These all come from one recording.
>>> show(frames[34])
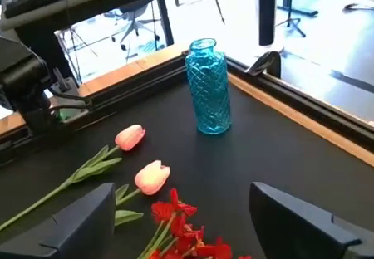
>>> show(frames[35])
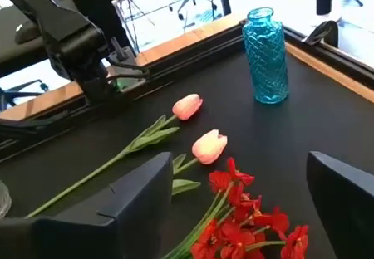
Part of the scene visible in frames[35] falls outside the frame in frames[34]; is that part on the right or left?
left

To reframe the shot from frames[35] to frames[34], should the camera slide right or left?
right

